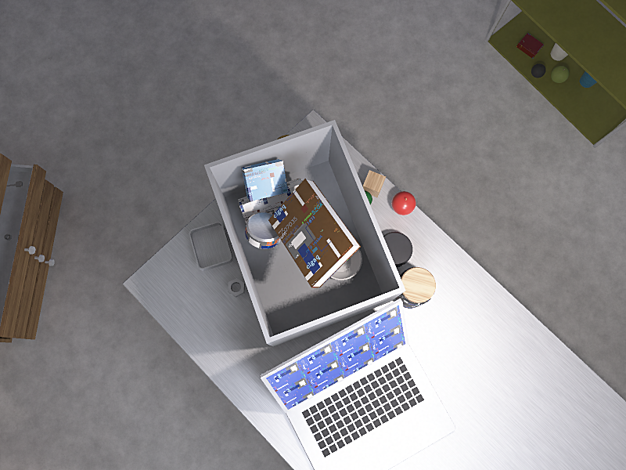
Estimate depth: the jar at pixel (x=416, y=287).
The camera is 1.22 meters from the jar at pixel (x=416, y=287).
Find the distance between the tray at pixel (x=210, y=246) and the camera.
Close to 1.35 meters.
depth from camera for pixel (x=444, y=74)
Depth: 2.31 meters.
pixel (x=331, y=88) further from lens than the can at pixel (x=261, y=231)
Yes or no?
Yes.
Distance of the block at pixel (x=373, y=183) relative to the tray at pixel (x=210, y=246)?
My estimate is 0.43 meters.
How far does the camera sit from pixel (x=455, y=419)?
That's 1.27 meters.
